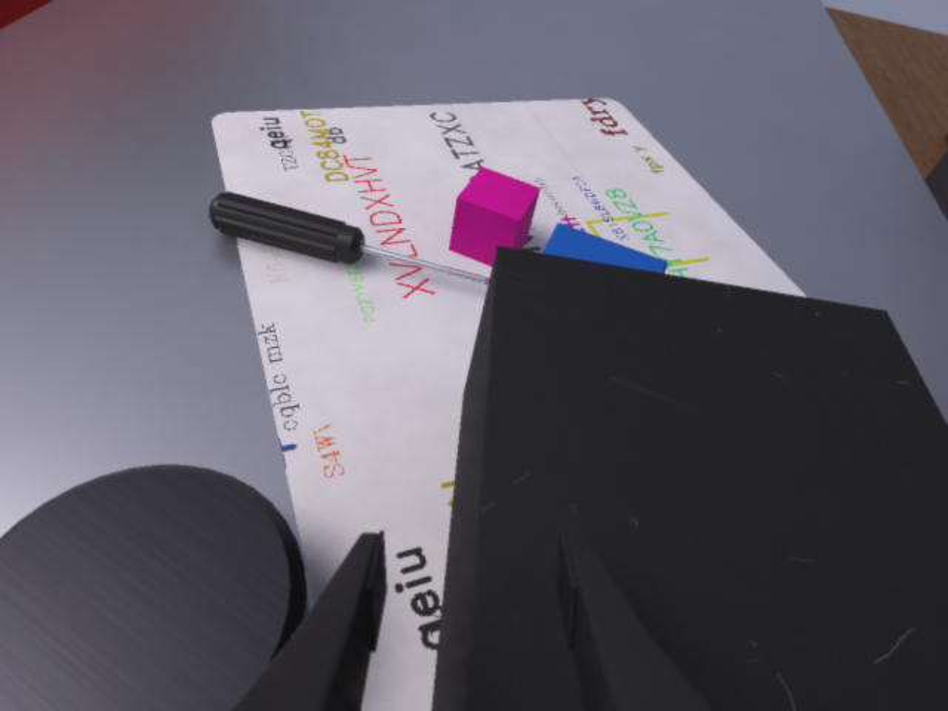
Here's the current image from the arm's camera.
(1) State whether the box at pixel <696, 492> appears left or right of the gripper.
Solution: right
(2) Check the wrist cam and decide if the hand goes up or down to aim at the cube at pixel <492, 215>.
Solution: up
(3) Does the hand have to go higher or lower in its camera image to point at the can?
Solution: down
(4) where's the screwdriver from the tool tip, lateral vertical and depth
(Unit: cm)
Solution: left 7.5 cm, then up 3.8 cm, then forward 18.8 cm
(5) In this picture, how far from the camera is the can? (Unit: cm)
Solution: 16.0 cm
